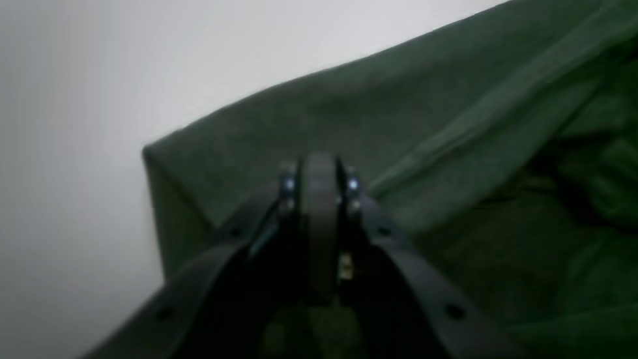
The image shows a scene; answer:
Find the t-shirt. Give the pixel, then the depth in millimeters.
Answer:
(477,154), 174 millimeters

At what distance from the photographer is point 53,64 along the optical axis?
21.5cm

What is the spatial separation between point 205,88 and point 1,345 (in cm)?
19.2

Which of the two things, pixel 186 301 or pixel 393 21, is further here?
pixel 393 21

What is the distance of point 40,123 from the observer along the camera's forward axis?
211 millimetres

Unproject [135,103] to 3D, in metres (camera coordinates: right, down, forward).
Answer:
(-0.107, -0.044, 0.207)

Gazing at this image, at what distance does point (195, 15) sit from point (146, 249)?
137mm

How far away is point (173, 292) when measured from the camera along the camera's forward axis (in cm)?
6.6

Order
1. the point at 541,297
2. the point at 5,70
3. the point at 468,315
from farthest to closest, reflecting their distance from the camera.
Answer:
the point at 5,70 > the point at 541,297 > the point at 468,315

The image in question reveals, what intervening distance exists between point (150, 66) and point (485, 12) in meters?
0.188

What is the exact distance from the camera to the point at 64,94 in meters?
0.212

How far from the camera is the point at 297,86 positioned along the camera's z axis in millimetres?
190

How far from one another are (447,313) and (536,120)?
0.151 m

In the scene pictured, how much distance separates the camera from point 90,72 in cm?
21.2

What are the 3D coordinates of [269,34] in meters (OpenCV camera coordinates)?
(-0.028, -0.082, 0.204)

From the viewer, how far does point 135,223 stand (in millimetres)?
199

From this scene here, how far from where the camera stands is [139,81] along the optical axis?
20.8 centimetres

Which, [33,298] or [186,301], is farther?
[33,298]
